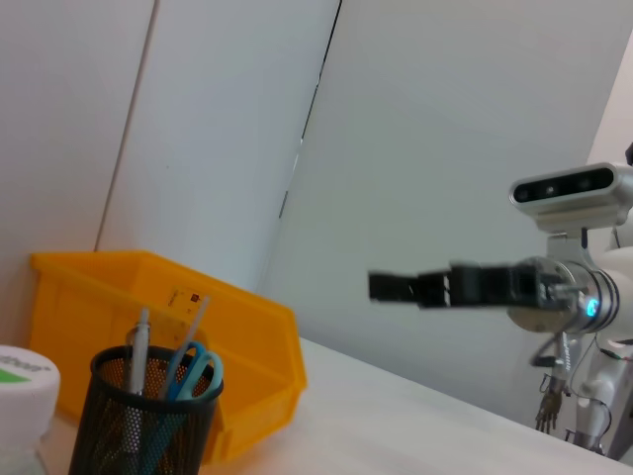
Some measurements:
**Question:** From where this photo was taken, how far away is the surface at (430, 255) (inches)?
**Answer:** Roughly 33.5 inches from the viewpoint.

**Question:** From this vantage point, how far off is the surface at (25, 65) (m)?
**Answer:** It's roughly 0.441 meters from the lens.

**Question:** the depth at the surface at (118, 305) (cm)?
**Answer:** Roughly 46.5 centimeters from the viewpoint.

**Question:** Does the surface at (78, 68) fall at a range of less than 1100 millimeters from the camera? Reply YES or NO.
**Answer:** YES.

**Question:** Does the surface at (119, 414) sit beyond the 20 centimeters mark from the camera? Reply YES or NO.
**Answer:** YES.

